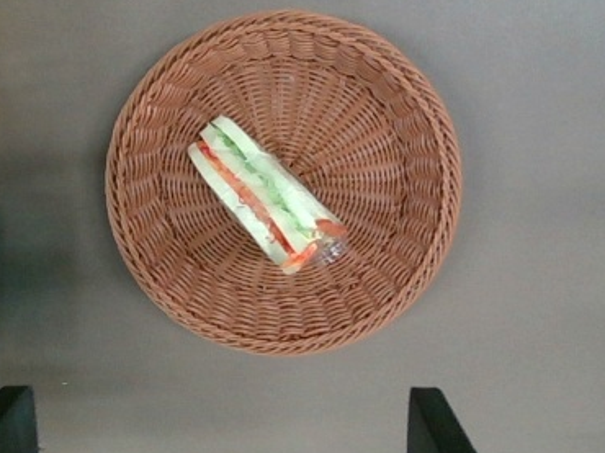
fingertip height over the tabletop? The tips are 0.417m up.
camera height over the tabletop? The camera is at 0.562m.
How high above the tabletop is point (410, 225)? It's 0.027m up.
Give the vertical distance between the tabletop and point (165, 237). Its height is 0.022m.
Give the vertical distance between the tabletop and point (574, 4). Its height is 0.000m.
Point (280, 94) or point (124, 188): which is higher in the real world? It's point (124, 188).
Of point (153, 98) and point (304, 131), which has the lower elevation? Point (304, 131) is lower.
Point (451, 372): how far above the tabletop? It's 0.000m up.
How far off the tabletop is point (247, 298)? Its height is 0.020m.
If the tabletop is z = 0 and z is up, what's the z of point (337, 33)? It's 0.058m up.
